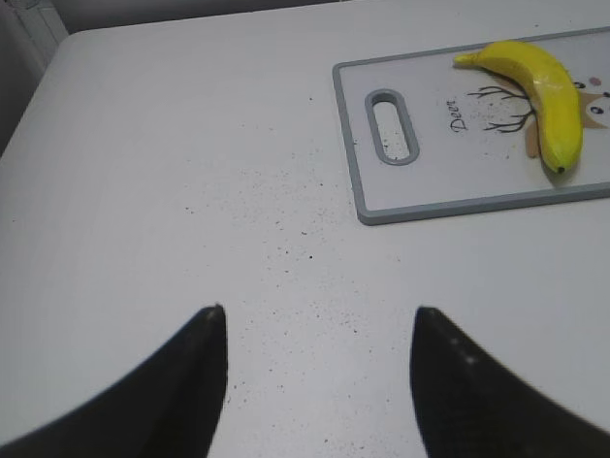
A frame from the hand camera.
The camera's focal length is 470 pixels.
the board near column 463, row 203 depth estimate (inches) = 15.8
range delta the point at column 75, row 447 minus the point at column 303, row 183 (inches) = -15.0
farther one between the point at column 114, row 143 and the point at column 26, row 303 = point at column 114, row 143
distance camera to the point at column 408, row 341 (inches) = 13.6
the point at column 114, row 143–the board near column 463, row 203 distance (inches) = 14.1
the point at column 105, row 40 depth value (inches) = 24.8
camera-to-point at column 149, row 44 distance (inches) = 24.1
